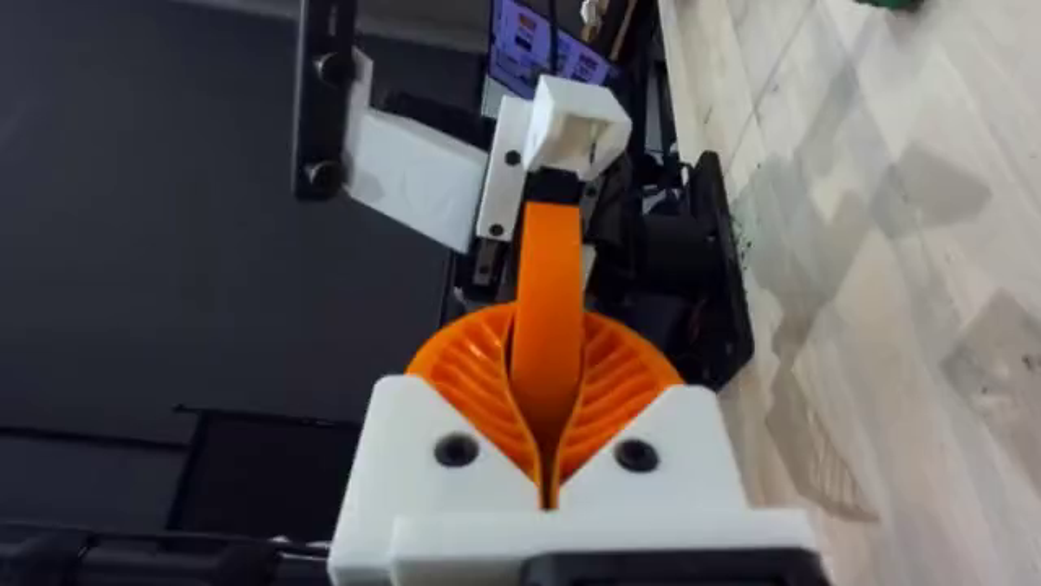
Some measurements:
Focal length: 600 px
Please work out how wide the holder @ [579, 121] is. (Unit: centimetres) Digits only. 4.5
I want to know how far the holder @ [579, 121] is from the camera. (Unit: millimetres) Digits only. 253
